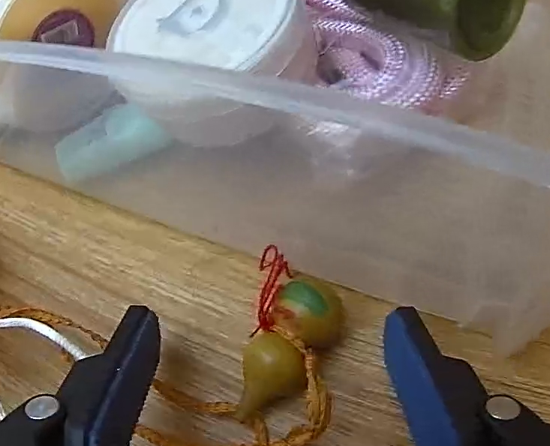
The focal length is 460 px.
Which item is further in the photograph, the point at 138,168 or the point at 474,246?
the point at 138,168

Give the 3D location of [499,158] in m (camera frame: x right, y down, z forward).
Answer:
(0.034, -0.009, 0.064)

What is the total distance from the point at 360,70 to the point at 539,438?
4.69 inches

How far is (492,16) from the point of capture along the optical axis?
111 millimetres

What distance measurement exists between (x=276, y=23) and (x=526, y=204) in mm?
84

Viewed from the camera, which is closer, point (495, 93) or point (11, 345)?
point (11, 345)

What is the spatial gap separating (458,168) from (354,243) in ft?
0.146

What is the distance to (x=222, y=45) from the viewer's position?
0.397 feet

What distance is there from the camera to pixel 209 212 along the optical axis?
0.130 m

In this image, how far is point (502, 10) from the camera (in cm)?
11.2

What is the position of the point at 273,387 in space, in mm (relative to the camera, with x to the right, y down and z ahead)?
(0, 42, 112)

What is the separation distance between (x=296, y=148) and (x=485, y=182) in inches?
1.37

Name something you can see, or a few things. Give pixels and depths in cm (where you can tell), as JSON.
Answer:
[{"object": "clear plastic bin", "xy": [426, 199]}, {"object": "white round tub", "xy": [213, 16], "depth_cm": 12.6}]

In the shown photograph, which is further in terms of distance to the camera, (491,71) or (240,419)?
(491,71)

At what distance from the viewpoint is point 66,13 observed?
14.2 cm

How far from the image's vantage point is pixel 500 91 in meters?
0.164

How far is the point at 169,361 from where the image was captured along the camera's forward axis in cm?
12.8

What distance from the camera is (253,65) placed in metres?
0.118
